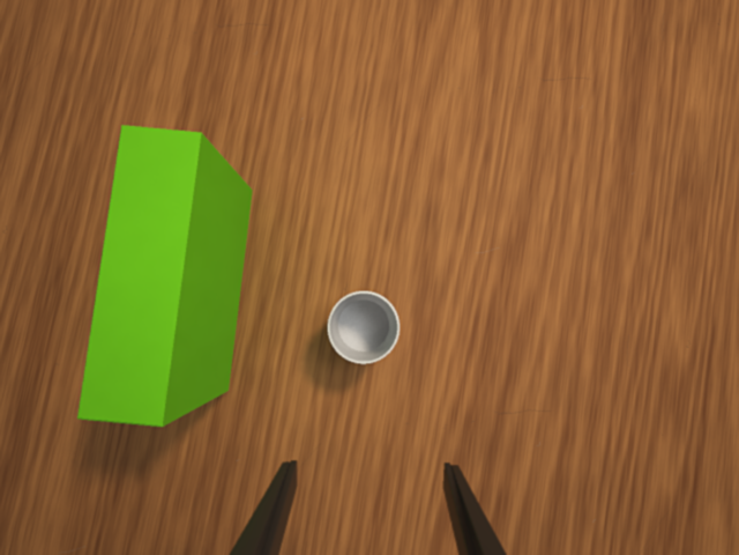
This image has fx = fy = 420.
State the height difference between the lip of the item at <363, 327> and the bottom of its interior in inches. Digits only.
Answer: 1.6
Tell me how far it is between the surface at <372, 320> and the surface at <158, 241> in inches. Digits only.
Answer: 5.6
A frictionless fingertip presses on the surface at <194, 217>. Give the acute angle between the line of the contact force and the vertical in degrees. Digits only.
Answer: 88
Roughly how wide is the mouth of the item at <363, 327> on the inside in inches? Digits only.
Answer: 1.6
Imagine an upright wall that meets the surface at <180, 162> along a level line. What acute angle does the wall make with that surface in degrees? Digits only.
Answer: 90
